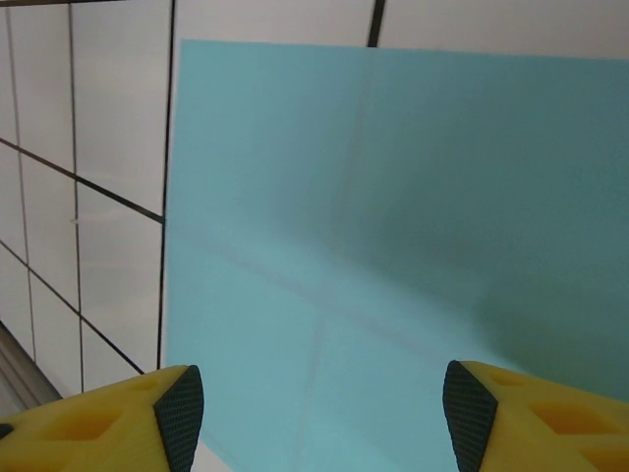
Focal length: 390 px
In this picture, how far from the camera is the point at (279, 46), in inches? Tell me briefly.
5.2 inches, roughly.
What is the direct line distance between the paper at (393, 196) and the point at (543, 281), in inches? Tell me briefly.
Straight line: 1.8 inches.
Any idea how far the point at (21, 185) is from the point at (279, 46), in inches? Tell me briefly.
Roughly 11.4 inches in a straight line.
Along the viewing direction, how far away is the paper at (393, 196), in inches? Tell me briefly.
I'd say 4.5 inches.
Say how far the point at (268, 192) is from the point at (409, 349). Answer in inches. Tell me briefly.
approx 2.9 inches
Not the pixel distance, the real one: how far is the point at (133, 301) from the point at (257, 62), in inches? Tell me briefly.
That's roughly 6.1 inches.
